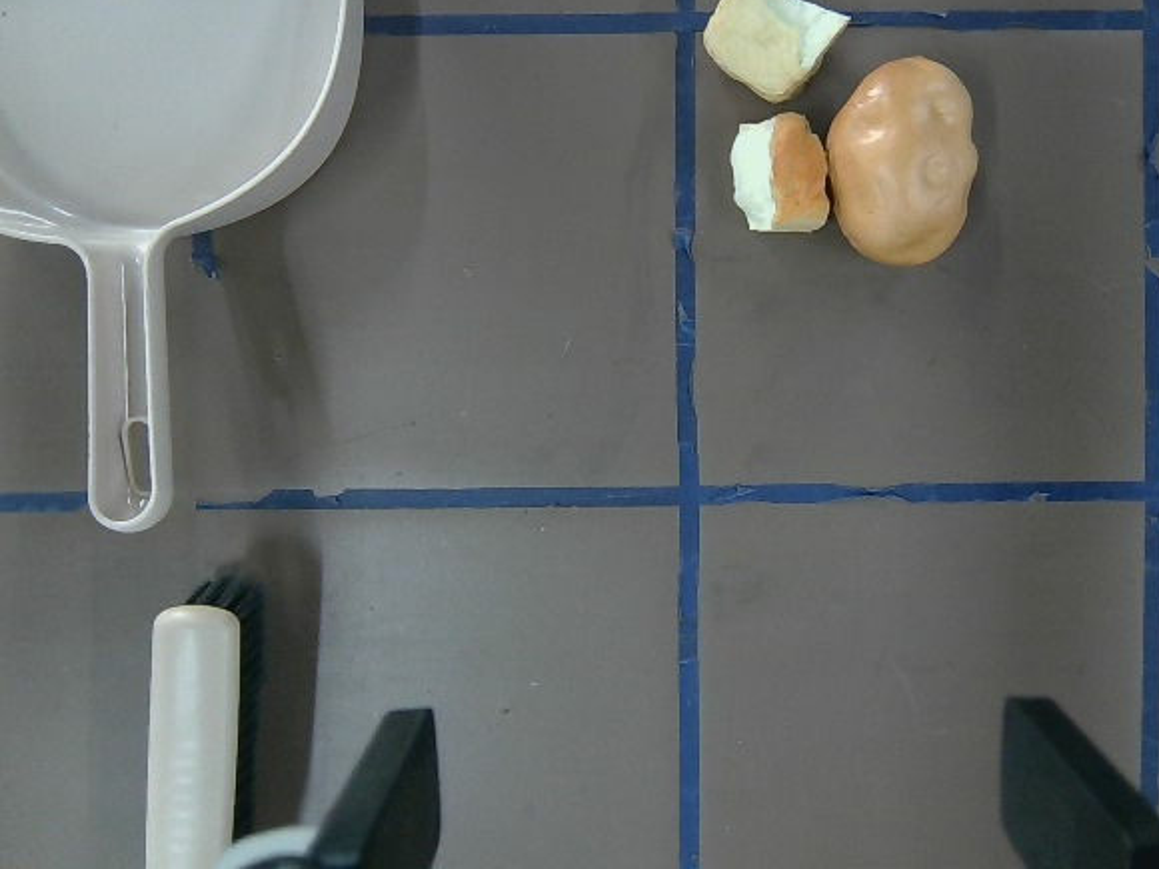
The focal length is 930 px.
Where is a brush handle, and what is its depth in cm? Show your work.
Position in the image: (192, 638)
Endpoints: (148, 735), (236, 739)
Size in the image = √((236 − 148)² + (739 − 735)²) = 88 px
Physical size ≈ 3.9 cm
Depth = focal length × physical size / size in the image = 930 × 3.9 / 88 = 41.2 cm
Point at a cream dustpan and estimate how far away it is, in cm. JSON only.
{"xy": [180, 54], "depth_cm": 46.5}
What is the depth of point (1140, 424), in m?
0.472
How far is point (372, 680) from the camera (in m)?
0.475
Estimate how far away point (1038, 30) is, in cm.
46.7
